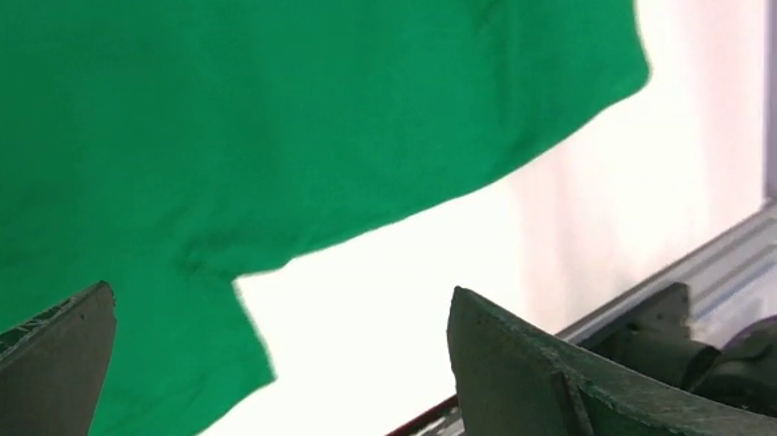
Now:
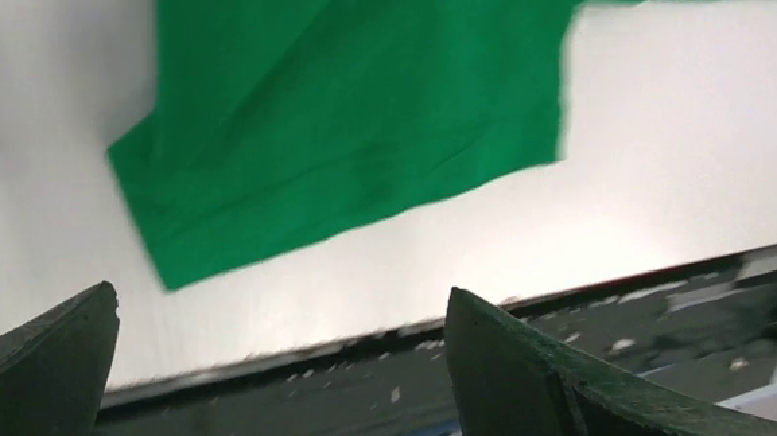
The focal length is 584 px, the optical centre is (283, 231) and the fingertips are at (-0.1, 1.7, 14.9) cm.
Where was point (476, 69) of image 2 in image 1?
[181, 343]
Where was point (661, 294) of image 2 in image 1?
[430, 433]
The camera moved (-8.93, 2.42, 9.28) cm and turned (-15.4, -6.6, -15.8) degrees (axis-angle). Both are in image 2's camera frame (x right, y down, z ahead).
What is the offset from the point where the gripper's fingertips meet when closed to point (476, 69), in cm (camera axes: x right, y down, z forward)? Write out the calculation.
In image 1: (181, 343)
Lens distortion: small
Without the rotation = (181, 343) rotated by (15.4, 6.6, 15.8) degrees = (245, 164)
Shift in x = 245 - 476 = -231 px
Pixels from centre = 245 - 283 = -38 px
Depth = (focal length * move right - pixels from centre * move ahead) / shift = (584 * (-8.93) - (-38) * 9.28) / (-231) = (-5215.12 - (-352.64)) / (-231) = -4862.48 / (-231) = 21.0 cm
Right of the camera = (x - centre x) * depth / focal length = (476 - 283) * 21.0 / 584 = 6.9 cm
Down from the camera = (y - centre y) * depth / focal length = (69 - 231) * 21.0 / 584 = -5.8 cm
From the fingertips = (right, down, depth) - fingertips = (6.9, -5.8, 21.0) - (-0.1, 1.7, 14.9) = (7.0, -7.5, 6.1) cm
Between the fingers? no
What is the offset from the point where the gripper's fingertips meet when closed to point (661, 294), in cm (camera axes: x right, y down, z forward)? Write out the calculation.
In image 1: (430, 433)
Lens distortion: small
Without the rotation = (430, 433) rotated by (15.4, 6.6, 15.8) degrees = (453, 313)
Shift in x = 453 - 661 = -208 px
Pixels from centre = 453 - 283 = 170 px
Depth = (focal length * move right - pixels from centre * move ahead) / shift = (584 * (-8.93) - 170 * 9.28) / (-208) = (-5215.12 - 1577.6) / (-208) = -6792.72 / (-208) = 32.7 cm
Right of the camera ~ 21.4 cm
Down from the camera ~ 3.5 cm
From the fingertips = (right, down, depth) - fingertips = (21.4, 3.5, 32.7) - (-0.1, 1.7, 14.9) = (21.5, 1.8, 17.8) cm
Between the fingers? no
